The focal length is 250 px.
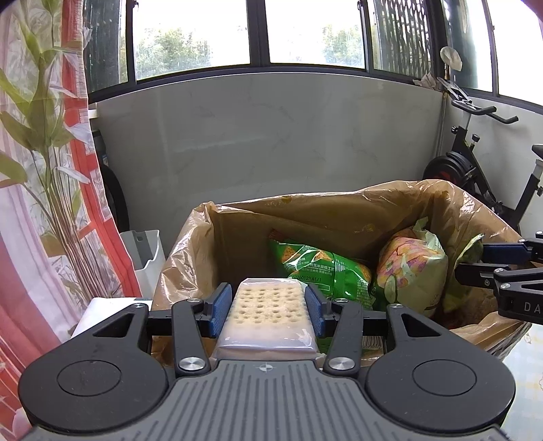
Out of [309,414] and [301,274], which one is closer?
[309,414]

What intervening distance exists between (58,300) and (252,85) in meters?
1.24

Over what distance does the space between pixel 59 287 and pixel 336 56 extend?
1762 mm

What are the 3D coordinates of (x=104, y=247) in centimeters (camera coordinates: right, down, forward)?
(-42.8, 4.8, 57.1)

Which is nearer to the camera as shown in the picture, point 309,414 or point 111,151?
point 309,414

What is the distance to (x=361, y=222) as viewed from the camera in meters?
0.28

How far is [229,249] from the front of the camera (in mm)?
273

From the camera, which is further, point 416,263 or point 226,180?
point 226,180

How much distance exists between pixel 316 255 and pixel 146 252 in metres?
1.01

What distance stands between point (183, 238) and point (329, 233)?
0.529ft

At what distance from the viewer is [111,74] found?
107.0 centimetres

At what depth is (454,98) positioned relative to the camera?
3.400 feet

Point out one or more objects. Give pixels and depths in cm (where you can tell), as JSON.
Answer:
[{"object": "clear-wrapped cracker pack", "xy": [268, 319]}, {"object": "white bin", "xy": [146, 251], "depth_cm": 104.4}, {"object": "green chips bag", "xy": [322, 268], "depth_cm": 21.4}, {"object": "brown plastic bag", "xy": [339, 217], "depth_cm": 27.3}, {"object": "leaf-print curtain", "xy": [41, 170]}, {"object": "yellow-pink bag", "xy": [411, 271], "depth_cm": 19.3}]

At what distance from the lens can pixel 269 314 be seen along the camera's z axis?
0.11m

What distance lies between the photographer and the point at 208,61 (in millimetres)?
1177

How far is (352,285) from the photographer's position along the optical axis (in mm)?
204

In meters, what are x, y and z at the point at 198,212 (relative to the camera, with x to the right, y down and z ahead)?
(-0.067, -0.016, 0.241)

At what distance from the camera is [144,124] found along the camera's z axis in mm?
1121
